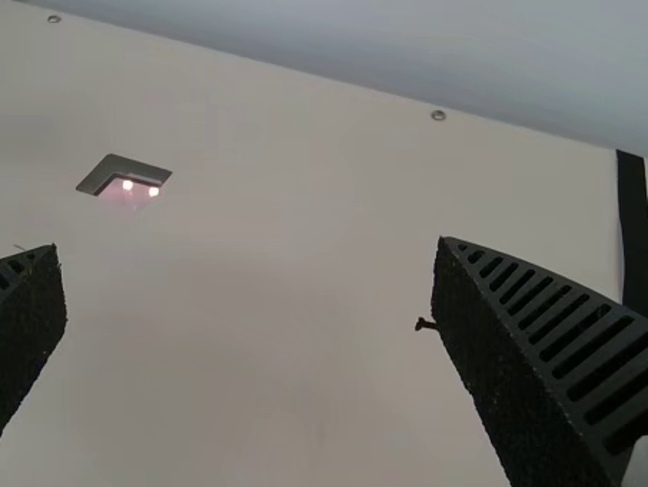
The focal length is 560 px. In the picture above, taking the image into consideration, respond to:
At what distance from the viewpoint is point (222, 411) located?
328 millimetres

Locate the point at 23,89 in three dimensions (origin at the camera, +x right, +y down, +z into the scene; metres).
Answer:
(-0.292, -0.150, 0.528)

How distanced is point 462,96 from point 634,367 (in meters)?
0.557

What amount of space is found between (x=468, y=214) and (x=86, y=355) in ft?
1.021

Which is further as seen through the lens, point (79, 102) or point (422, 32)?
point (422, 32)

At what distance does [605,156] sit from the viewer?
543mm

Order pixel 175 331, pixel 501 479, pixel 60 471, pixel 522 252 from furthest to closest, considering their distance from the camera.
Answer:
pixel 522 252 > pixel 175 331 > pixel 501 479 > pixel 60 471

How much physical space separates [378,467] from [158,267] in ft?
0.666

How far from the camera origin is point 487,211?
475 mm

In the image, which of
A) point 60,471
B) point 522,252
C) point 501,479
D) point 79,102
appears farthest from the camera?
point 79,102

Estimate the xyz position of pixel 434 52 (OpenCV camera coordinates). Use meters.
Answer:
(0.110, -0.192, 0.581)

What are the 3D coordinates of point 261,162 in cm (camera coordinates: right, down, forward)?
(-5.5, -7.0, 48.9)

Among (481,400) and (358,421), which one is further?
(358,421)

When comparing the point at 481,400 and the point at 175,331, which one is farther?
the point at 175,331

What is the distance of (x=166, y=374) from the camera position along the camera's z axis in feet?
1.116

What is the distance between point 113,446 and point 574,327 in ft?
0.939

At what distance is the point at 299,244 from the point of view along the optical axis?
1.404 feet

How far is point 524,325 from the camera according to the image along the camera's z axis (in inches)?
3.76

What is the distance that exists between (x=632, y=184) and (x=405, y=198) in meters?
0.211

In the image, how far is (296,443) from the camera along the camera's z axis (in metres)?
0.321

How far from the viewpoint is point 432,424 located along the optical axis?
338 mm

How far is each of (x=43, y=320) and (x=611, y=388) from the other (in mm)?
101

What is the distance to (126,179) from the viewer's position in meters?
0.457
